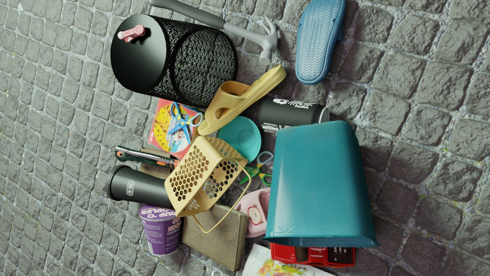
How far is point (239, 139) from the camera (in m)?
0.858
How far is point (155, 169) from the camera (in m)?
1.025
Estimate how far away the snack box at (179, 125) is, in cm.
98.4
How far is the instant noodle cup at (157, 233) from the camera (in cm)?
99.5
